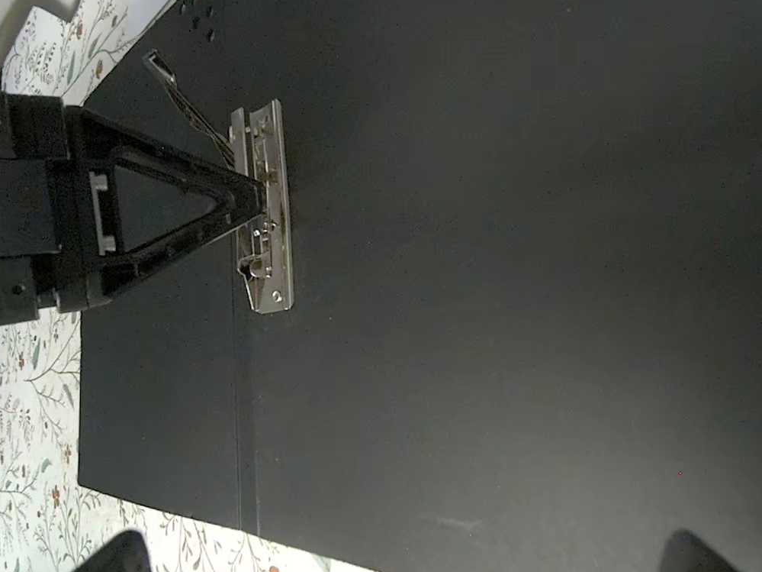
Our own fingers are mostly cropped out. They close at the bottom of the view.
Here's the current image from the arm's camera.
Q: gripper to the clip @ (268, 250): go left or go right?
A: left
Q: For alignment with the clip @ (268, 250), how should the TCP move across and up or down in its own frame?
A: Shift 6.9cm to the left and 2.3cm down.
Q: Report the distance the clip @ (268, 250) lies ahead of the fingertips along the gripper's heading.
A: About 17.7cm along the axis.
